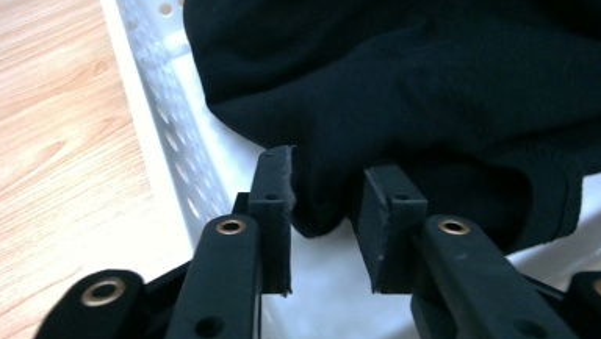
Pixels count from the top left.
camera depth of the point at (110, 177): 8.0 in
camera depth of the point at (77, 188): 7.9 in
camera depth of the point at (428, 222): 2.9 in
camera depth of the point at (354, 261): 6.5 in
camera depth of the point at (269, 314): 6.1 in
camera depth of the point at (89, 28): 11.1 in
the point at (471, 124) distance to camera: 4.0 in
